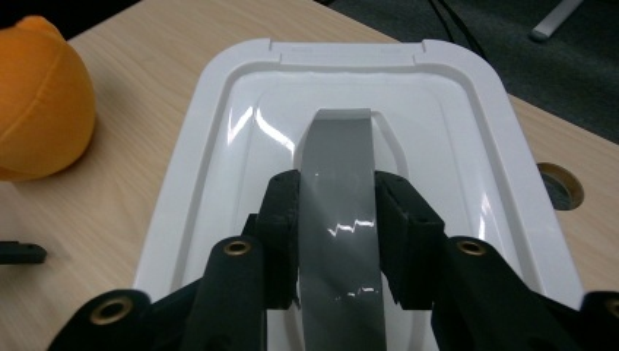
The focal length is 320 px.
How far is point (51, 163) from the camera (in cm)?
27.1
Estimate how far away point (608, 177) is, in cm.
29.3
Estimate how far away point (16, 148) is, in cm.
24.0
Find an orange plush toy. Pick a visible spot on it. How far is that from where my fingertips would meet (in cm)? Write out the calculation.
Where the fingertips would meet: pixel (333, 193), depth ≈ 11.2 cm
Orange plush toy: pixel (40, 110), depth ≈ 24.4 cm
Ahead = object depth - fingertip depth = 24.4 - 11.2 = 13.2 cm
Right of the fingertips ≈ -21.7 cm
Down from the fingertips ≈ -5.7 cm
Distance = √(ahead² + right² + down²) = √(13.2² + (-21.7)² + (-5.7)²) = 26.0 cm
